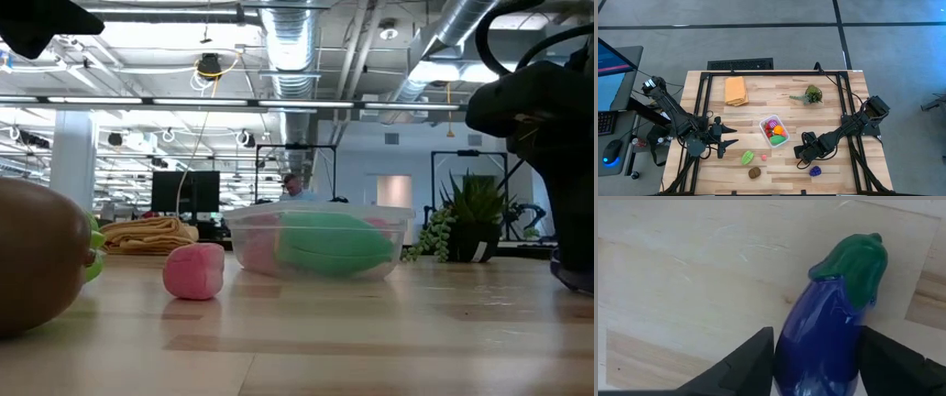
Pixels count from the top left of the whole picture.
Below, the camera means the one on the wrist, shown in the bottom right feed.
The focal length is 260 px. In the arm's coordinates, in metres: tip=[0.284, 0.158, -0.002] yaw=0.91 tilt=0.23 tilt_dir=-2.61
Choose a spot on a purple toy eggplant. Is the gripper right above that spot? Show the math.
Purple toy eggplant: at (823, 346)
Going straight down, the gripper lands at: (815, 335)
Offset right in the picture: about 0.005 m
Offset up in the picture: about 0.005 m (measured in the arm's xy plane; from this camera angle, the point appears below the landing spot)
Picture right, in the arm's axes = (cos(yaw), sin(yaw)) = (cos(0.91), sin(0.91)) = (0.614, 0.790)
Picture up, in the arm's axes = (-sin(yaw), cos(yaw)) = (-0.790, 0.614)
Move = offset right * picture right + offset up * picture up = 0.005 * (0.614, 0.790) + 0.005 * (-0.790, 0.614) = (-0.001, 0.007) m
Target = tip + move = (0.284, 0.158) + (-0.001, 0.007) = (0.283, 0.165) m
Length of the move = sqrt((-0.001)^2 + 0.007^2) = 0.007 m
Lined up (within 0.02 m)? 0.007 < 0.02, so yes
